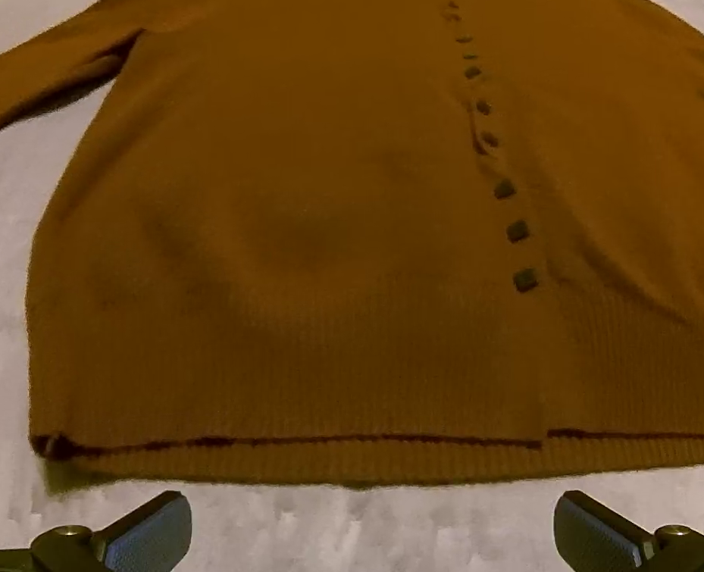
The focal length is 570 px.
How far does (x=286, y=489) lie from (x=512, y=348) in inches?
4.26

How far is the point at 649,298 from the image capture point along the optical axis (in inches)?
9.26

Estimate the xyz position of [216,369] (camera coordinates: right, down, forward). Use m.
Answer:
(-0.055, 0.033, 0.223)

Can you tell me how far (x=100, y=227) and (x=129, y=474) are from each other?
4.96 inches

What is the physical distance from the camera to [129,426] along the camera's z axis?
0.208m

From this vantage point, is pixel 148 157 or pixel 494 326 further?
pixel 148 157

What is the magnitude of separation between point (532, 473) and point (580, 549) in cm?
10.0

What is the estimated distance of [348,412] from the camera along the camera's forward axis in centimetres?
21.5

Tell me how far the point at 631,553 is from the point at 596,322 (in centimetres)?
16.0

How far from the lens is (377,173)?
287 mm

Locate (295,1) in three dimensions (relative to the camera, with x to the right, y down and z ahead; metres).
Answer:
(-0.047, -0.235, 0.421)

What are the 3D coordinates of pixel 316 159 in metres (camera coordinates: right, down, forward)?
(-0.019, -0.067, 0.294)

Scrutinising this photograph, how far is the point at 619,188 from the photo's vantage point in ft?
0.941

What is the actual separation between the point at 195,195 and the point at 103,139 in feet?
0.261

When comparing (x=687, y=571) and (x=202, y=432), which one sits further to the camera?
(x=202, y=432)

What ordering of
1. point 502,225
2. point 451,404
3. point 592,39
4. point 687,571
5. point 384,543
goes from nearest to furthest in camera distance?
point 687,571
point 384,543
point 451,404
point 502,225
point 592,39

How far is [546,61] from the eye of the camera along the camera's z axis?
14.73 inches

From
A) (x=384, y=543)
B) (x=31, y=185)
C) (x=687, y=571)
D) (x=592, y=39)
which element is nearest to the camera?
(x=687, y=571)

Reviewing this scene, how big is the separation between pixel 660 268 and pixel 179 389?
0.753 feet

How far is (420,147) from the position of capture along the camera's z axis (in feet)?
0.982

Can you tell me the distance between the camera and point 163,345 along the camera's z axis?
228mm

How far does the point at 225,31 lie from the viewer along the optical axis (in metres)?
0.384

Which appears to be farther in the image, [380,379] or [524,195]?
[524,195]
